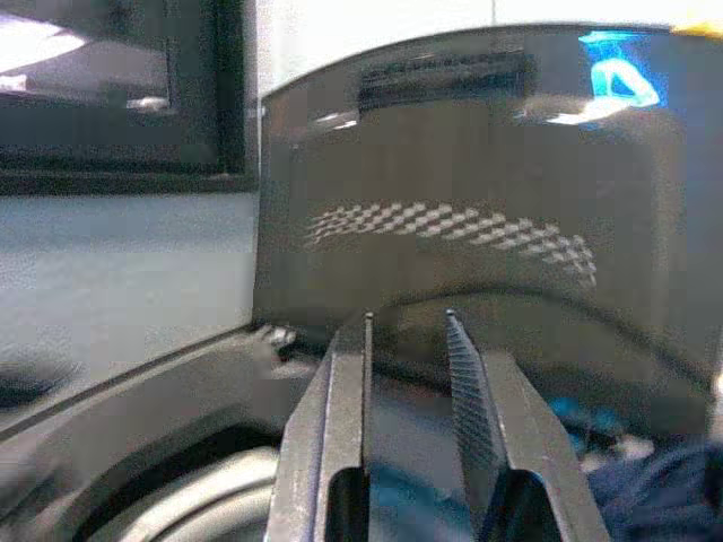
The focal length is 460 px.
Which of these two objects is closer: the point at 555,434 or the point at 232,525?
the point at 555,434

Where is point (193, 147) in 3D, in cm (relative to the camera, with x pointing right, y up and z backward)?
(-23.5, 16.5, -63.6)

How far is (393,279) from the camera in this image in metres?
0.416

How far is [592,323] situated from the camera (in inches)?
12.64

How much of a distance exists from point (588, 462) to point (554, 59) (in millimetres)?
284

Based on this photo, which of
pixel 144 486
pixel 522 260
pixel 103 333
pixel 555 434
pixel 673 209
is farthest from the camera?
pixel 103 333

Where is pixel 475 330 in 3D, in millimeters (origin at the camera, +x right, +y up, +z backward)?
(23, -13, -94)

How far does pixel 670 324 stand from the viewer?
29.3 centimetres

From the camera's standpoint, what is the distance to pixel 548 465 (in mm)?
66

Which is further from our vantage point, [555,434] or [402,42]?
[402,42]

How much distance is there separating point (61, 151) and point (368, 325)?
0.558 metres

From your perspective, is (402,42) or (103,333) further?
(103,333)

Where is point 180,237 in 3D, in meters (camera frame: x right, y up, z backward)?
(-0.248, 0.038, -0.622)

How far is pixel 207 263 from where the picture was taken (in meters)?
0.657

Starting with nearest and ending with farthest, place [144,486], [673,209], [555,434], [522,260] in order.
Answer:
[555,434]
[673,209]
[522,260]
[144,486]

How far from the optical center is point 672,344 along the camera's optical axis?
294 millimetres

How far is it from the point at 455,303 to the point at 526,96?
6.71 inches

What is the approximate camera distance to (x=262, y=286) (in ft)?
1.652

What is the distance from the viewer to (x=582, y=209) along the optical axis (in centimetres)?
31.8

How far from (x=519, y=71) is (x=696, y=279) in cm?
19.3

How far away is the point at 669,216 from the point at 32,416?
1.569 feet

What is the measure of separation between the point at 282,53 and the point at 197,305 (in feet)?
1.269

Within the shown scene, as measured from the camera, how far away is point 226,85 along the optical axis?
26.25 inches
